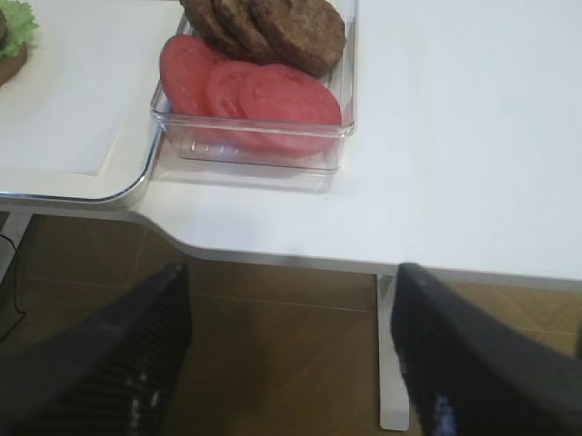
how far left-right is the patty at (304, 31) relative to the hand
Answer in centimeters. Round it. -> right by 1
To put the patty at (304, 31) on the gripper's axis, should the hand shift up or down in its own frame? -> up
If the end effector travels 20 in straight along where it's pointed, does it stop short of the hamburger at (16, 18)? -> No
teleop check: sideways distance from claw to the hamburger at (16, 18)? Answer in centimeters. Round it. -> left by 23
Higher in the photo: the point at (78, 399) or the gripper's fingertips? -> The gripper's fingertips
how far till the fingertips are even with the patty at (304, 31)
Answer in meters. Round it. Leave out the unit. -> 0.27
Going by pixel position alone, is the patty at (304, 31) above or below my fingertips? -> Above
